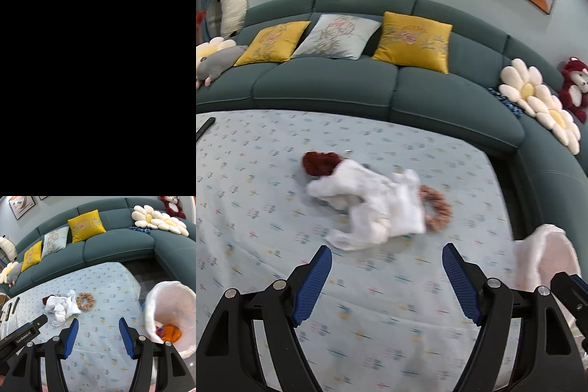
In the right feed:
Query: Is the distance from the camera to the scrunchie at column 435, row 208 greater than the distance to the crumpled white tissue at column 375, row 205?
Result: Yes.
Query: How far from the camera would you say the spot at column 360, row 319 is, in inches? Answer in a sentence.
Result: The camera sees the spot at column 360, row 319 at a depth of 7.6 in.
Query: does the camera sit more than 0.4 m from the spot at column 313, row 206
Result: No.
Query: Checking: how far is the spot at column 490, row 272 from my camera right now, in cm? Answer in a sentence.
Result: The distance from the camera to the spot at column 490, row 272 is 26.1 cm.
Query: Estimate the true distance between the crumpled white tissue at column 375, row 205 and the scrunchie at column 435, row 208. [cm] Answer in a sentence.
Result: The distance separating the crumpled white tissue at column 375, row 205 and the scrunchie at column 435, row 208 is roughly 11.6 cm.
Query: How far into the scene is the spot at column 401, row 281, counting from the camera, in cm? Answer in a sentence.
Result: Looking through the camera, the spot at column 401, row 281 is about 23.2 cm away.
